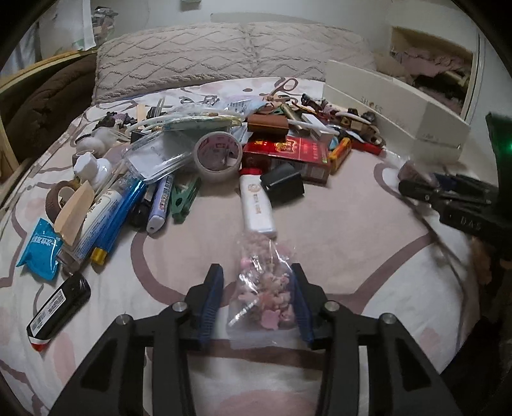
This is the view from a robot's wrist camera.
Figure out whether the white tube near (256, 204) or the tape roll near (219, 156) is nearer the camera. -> The white tube is nearer the lens.
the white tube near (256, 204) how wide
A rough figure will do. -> About 23 mm.
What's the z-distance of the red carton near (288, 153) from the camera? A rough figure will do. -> The red carton near (288, 153) sits about 180 mm away.
